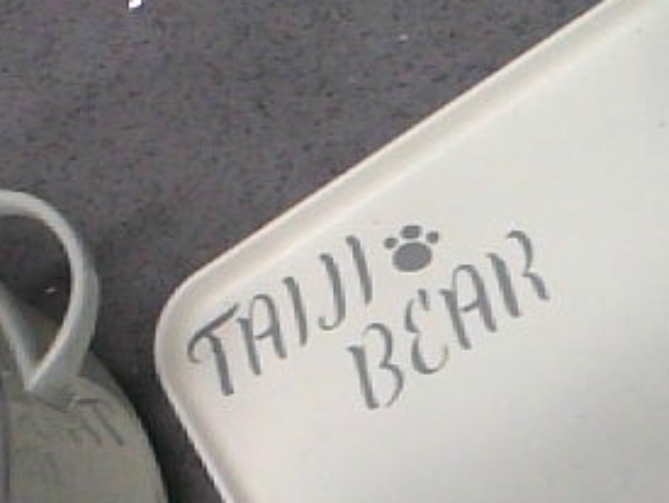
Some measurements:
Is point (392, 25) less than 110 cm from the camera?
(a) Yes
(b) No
a
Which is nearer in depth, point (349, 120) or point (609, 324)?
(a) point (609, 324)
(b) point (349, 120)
a
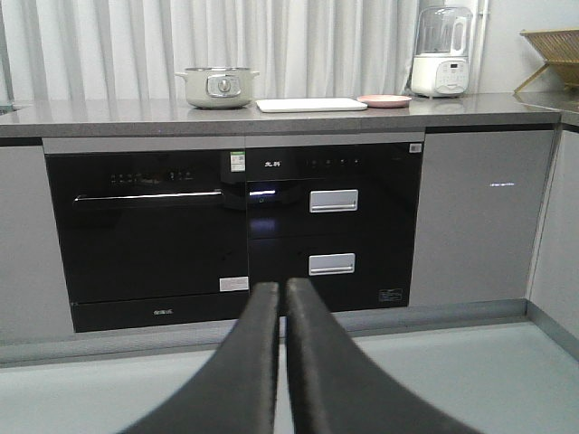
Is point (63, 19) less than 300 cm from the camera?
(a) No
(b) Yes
b
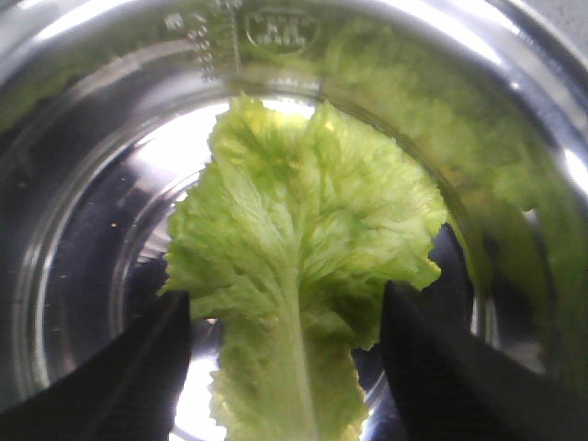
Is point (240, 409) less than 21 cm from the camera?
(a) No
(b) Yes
b
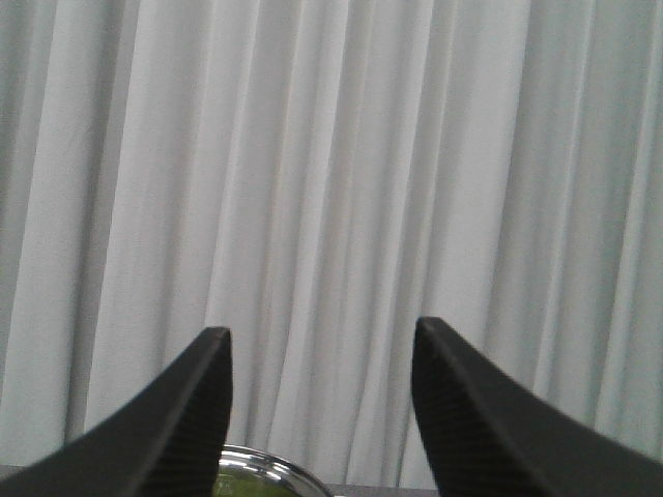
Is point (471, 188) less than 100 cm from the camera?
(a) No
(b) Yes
b
